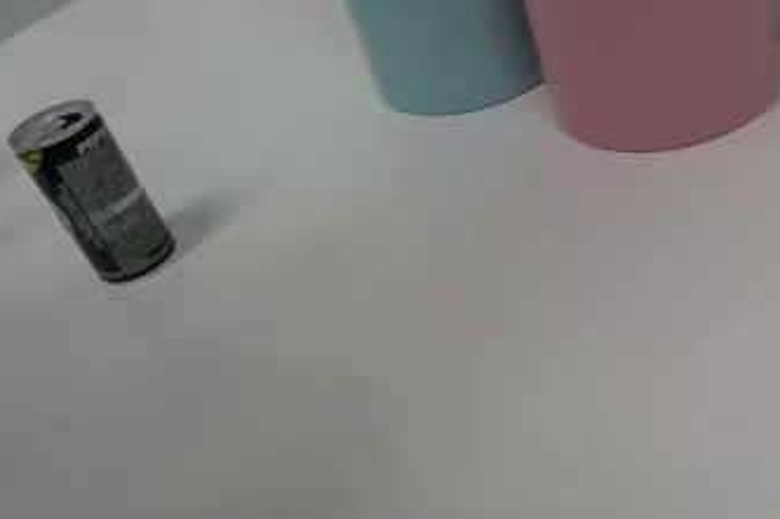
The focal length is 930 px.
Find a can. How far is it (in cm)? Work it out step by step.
Position in the image: (76, 158)
Edges: (42, 111), (149, 271)
Size in pixels = sqrt((149 - 42)^2 + (271 - 111)^2) = 192 px
Physical size: about 11.2 cm
Depth = focal length * physical size / size in pixels = 930 * 11.2 / 192 = 54.2 cm
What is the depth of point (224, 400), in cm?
47.6
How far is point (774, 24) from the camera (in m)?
0.547
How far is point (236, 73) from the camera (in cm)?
80.2
